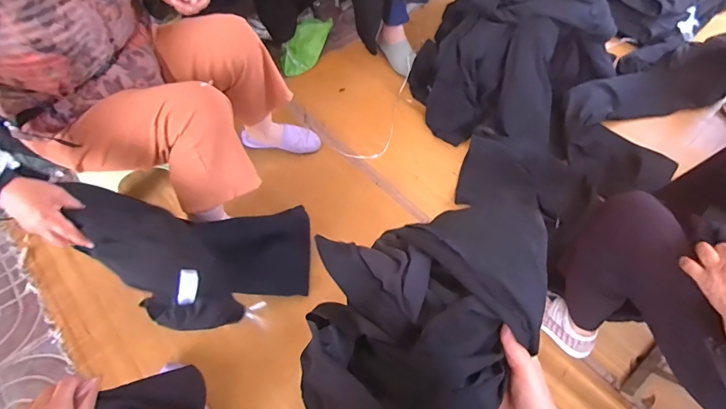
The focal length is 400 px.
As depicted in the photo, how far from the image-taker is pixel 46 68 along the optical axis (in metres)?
0.726

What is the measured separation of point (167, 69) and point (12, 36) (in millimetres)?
278

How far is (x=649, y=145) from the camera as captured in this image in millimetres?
1213

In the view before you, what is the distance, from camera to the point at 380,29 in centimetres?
143.9

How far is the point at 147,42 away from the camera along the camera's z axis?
89.1 cm

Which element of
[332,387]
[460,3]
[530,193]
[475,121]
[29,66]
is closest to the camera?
[332,387]

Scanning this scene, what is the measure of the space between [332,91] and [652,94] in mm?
1036

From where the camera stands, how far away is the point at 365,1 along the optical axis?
125.3 centimetres

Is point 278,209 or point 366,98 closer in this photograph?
point 278,209

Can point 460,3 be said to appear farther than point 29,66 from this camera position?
Yes

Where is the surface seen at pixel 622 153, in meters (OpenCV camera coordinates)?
(0.763, -0.149, 1.172)

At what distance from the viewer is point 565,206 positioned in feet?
3.456

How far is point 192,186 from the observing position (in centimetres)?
86.9

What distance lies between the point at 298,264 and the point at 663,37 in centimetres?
145.3

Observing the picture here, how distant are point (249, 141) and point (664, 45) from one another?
144.4cm

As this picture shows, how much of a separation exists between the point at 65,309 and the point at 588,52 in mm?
1650

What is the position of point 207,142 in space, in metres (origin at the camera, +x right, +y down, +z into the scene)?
(-0.311, -0.123, 0.796)

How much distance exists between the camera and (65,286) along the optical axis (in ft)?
3.477

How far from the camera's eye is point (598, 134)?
3.998ft

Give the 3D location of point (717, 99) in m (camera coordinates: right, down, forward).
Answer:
(1.127, -0.334, 1.268)

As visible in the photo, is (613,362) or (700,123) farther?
(700,123)

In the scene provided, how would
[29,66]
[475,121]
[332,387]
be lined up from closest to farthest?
1. [332,387]
2. [29,66]
3. [475,121]

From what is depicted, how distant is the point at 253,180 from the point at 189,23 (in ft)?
1.185
